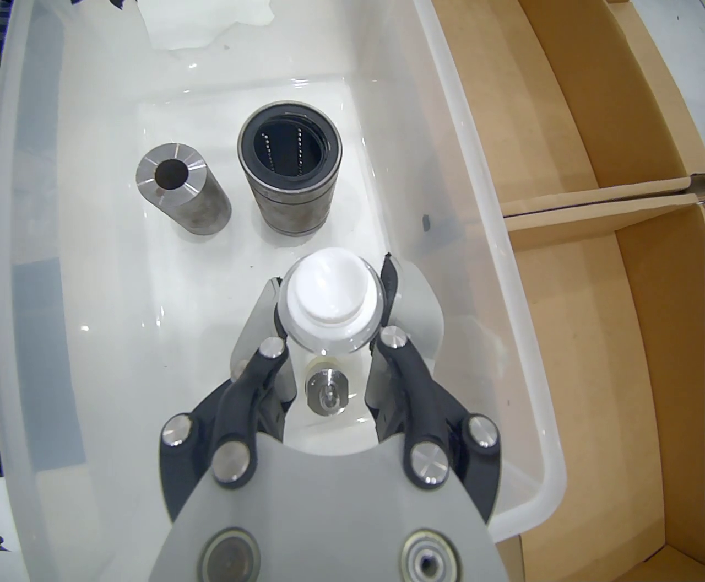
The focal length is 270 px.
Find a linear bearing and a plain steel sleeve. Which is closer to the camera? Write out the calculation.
Linear bearing: at (289, 164), depth: about 16.8 cm
Plain steel sleeve: at (184, 190), depth: about 14.2 cm
Compare the depths: 14.2 < 16.8
Closer: plain steel sleeve
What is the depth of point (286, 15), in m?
0.16
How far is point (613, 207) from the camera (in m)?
0.15
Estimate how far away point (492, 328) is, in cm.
11.2
